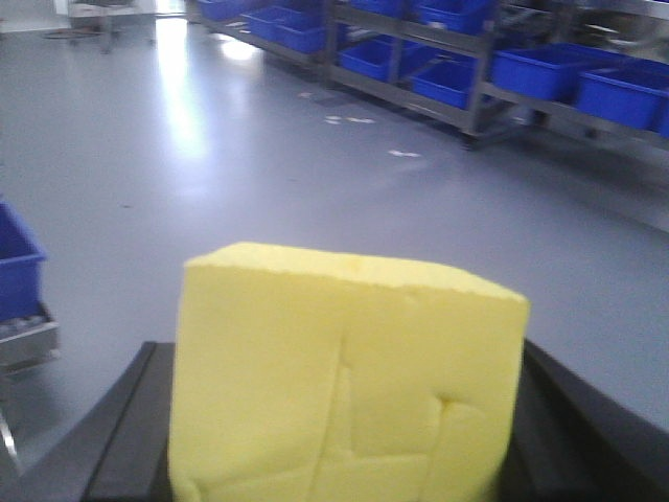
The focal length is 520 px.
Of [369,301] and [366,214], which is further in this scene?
[366,214]

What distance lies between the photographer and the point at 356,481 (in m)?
0.082

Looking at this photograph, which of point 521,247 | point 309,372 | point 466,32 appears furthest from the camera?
point 466,32

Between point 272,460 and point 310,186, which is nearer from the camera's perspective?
point 272,460

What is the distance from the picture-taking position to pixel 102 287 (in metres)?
1.702

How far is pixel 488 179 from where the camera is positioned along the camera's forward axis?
8.519 feet

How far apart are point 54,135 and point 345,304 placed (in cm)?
314.6

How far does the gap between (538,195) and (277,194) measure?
123.3 centimetres

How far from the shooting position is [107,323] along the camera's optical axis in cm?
155.1

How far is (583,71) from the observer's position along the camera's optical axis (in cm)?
249.5

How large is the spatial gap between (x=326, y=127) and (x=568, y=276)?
1.760 m

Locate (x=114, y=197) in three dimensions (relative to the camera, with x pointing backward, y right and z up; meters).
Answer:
(-2.244, -0.948, 0.154)

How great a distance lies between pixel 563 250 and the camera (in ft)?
6.688

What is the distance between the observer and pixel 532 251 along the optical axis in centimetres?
201.9

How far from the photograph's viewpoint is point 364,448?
0.082 metres

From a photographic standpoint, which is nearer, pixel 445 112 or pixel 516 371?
pixel 516 371

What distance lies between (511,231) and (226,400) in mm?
2193

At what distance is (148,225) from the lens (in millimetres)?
2053

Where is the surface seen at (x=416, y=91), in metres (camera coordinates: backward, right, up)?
(-3.224, 0.516, 0.882)

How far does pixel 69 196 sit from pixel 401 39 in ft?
6.949

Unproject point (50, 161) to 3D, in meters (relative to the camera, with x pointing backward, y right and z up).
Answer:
(-2.508, -1.365, 0.343)

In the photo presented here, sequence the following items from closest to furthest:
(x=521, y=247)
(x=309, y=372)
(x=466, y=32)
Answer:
(x=309, y=372)
(x=521, y=247)
(x=466, y=32)

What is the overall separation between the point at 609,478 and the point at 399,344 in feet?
0.116
